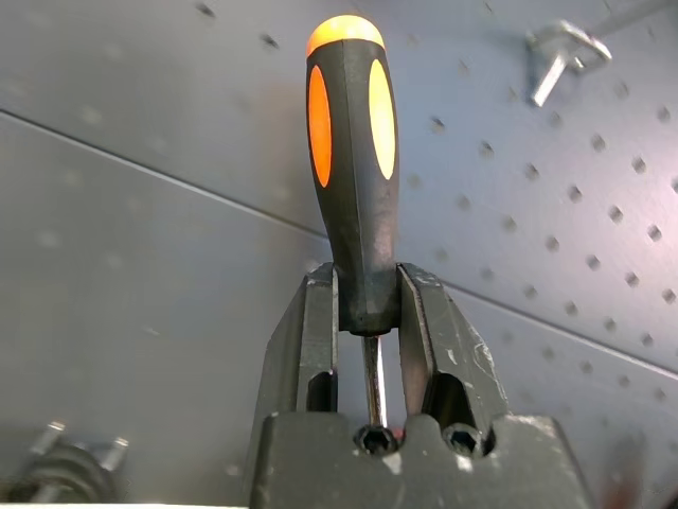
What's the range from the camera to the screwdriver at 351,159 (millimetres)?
Maybe 112mm.
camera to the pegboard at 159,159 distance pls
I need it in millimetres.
159mm.
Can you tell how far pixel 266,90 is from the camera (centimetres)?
16.2cm or so.
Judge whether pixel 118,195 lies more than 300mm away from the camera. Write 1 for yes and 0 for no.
0
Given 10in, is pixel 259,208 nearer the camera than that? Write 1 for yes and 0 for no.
1
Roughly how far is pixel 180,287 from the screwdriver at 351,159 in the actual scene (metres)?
Roughly 0.095m in a straight line.
